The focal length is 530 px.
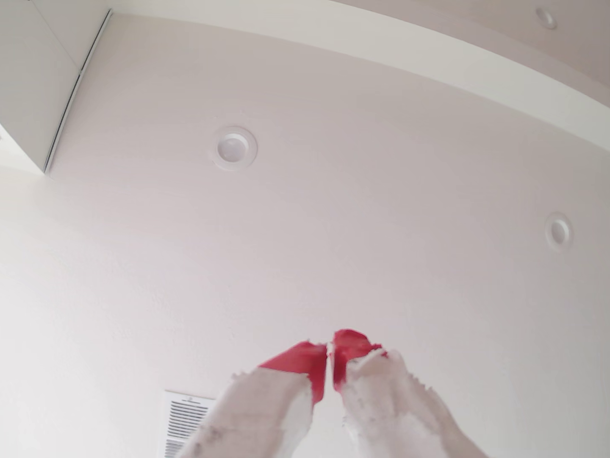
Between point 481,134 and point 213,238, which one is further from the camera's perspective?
point 481,134

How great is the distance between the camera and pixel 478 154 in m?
0.758

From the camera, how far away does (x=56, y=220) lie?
2.128 feet

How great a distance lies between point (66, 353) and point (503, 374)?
619 millimetres

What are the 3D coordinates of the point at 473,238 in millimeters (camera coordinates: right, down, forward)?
(246, 13, 729)

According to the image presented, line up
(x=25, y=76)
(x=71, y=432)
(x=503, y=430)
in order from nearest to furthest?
(x=25, y=76), (x=71, y=432), (x=503, y=430)

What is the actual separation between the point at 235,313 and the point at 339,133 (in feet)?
0.940

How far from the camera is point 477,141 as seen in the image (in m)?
0.762

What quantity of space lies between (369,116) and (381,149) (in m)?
0.054

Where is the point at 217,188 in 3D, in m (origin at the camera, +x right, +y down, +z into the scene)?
(-0.116, -0.053, 0.688)

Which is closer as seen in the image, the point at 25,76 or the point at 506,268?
the point at 25,76

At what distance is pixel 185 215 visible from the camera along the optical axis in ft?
2.215

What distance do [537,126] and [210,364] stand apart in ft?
2.099

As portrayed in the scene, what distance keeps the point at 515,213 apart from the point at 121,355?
0.606 m

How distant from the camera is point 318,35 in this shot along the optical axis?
0.723 m

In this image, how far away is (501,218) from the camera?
743mm

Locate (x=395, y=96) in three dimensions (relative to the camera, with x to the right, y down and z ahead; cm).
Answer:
(13.6, -19.9, 75.5)

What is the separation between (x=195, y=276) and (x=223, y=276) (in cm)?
3.6

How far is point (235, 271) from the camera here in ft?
2.199

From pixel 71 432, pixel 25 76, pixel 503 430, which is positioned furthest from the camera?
pixel 503 430

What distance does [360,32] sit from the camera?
0.705 metres

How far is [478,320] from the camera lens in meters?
0.706
